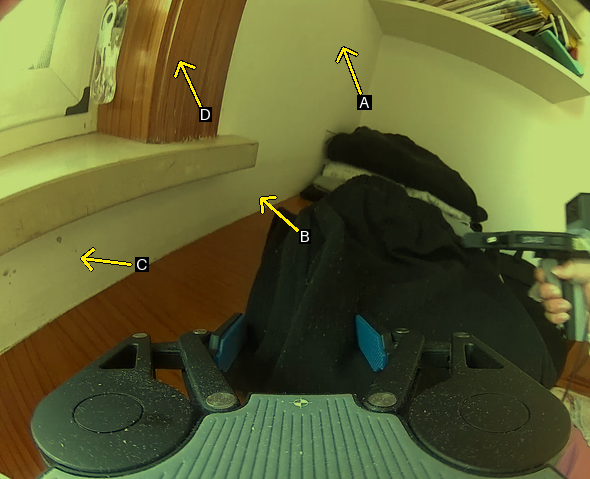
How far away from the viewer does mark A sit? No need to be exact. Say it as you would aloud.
forty-four centimetres
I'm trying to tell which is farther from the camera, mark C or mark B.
mark B
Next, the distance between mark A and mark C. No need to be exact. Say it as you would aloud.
fifty-six centimetres
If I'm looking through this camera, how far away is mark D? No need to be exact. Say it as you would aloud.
seventeen centimetres
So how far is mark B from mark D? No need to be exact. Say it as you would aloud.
twenty-seven centimetres
